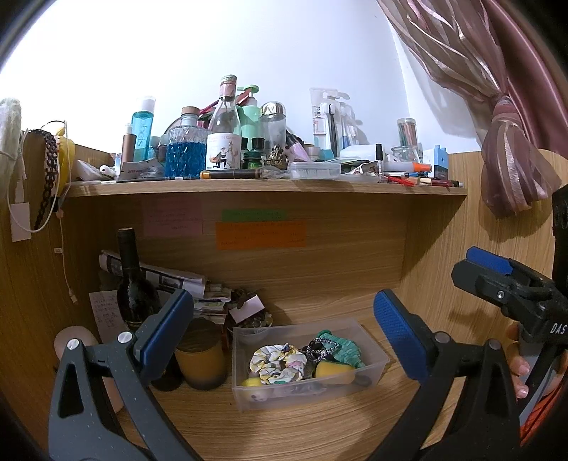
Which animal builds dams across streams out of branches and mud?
The beaver builds dams out of branches and mud.
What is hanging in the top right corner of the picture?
It is a shiny, mauve-pink curtain that is gathered together.
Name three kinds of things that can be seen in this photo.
Bottles, a shelf, a curtain.
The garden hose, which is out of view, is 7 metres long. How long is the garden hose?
The garden hose is 7 metres long.
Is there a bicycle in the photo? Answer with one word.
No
Please give distance of the shelf at column 270, row 184 from the point at column 140, row 304. Answer in centimeters. Leave out the unit.
25.0
